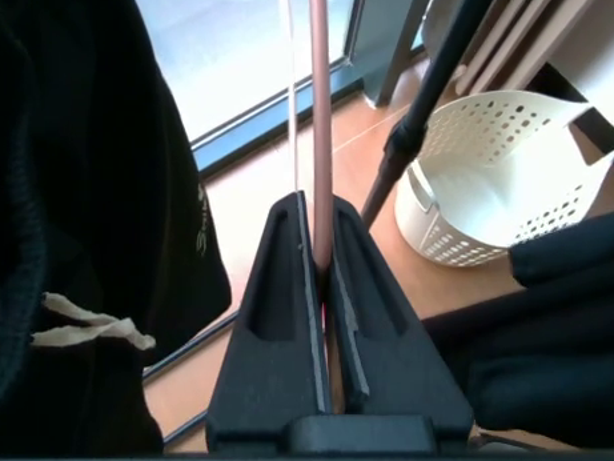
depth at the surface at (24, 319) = 6.6 in.
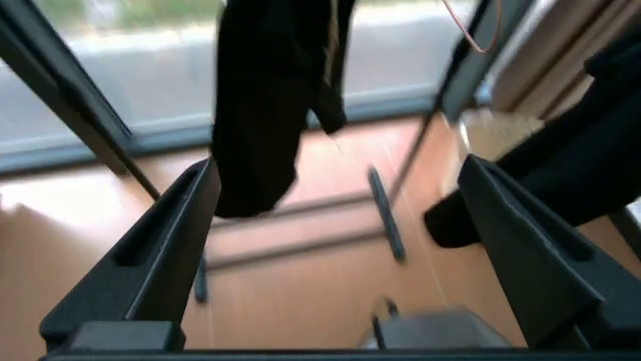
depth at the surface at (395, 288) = 49.4 in.
